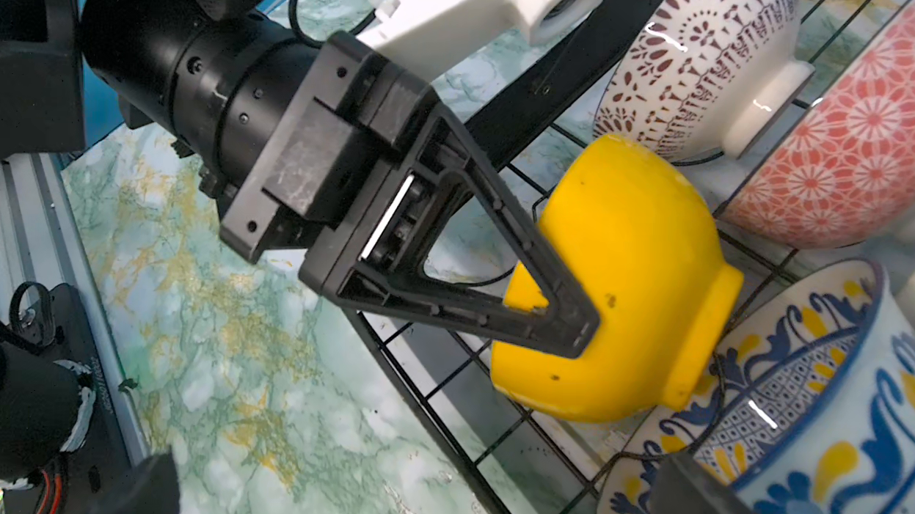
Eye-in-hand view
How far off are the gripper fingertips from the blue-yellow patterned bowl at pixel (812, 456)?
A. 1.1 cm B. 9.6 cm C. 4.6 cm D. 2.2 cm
B.
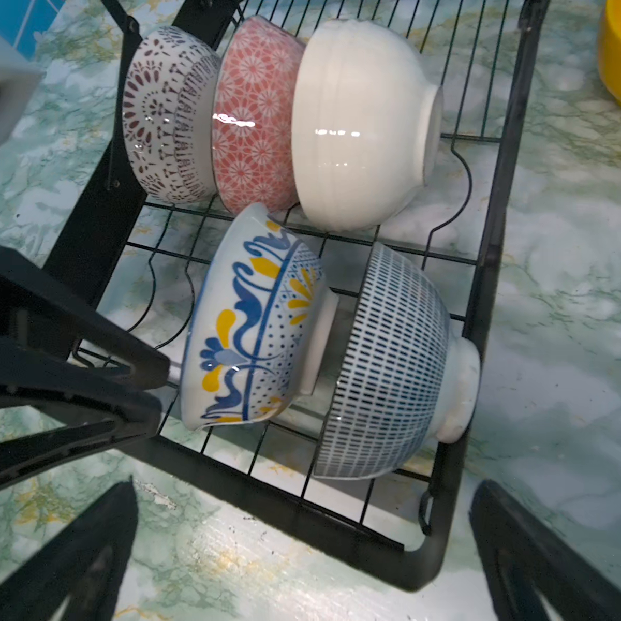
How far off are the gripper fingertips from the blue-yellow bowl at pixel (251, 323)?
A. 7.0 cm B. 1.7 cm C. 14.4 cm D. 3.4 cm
A.
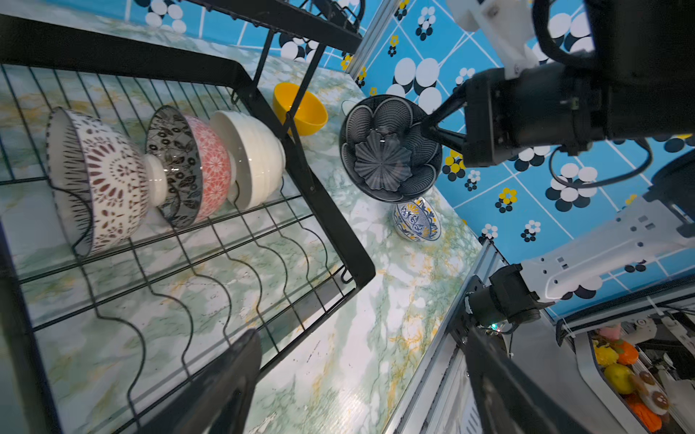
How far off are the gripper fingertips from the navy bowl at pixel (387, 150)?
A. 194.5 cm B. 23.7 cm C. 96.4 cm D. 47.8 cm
B.
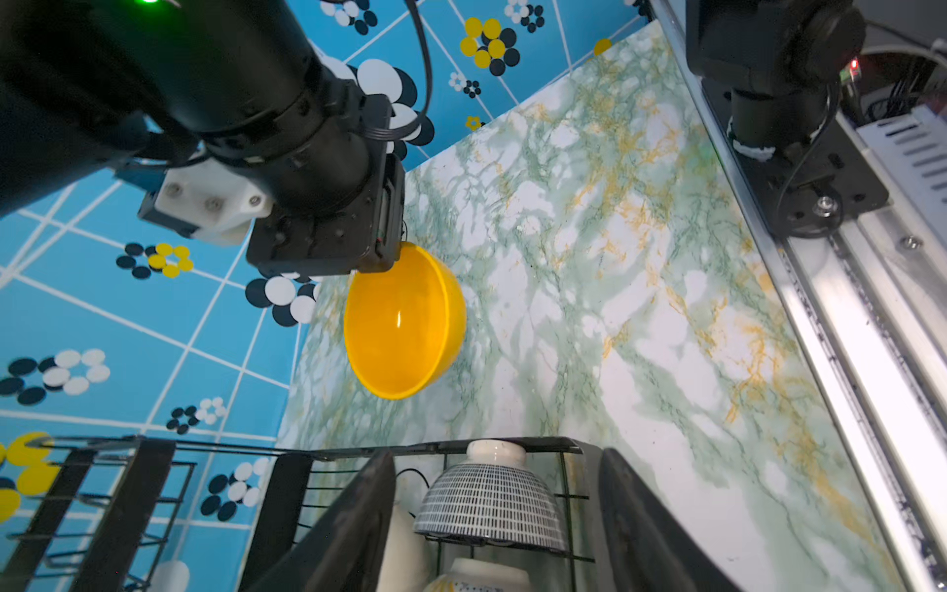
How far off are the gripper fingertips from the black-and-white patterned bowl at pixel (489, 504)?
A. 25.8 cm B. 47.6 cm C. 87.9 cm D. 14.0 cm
D.
